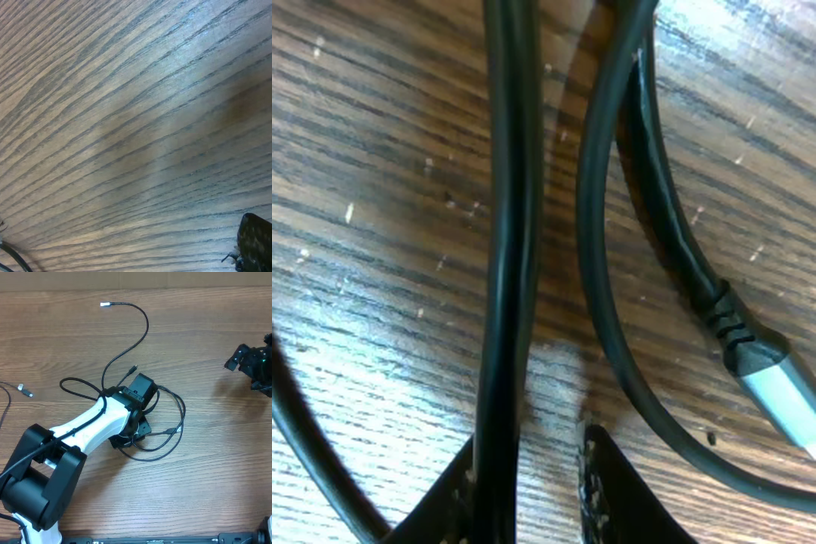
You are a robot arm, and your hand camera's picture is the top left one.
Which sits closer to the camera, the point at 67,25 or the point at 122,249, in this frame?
The point at 67,25.
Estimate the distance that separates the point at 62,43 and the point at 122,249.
6.0 inches.
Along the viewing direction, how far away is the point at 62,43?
6.2 inches.
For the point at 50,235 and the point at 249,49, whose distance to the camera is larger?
The point at 50,235.
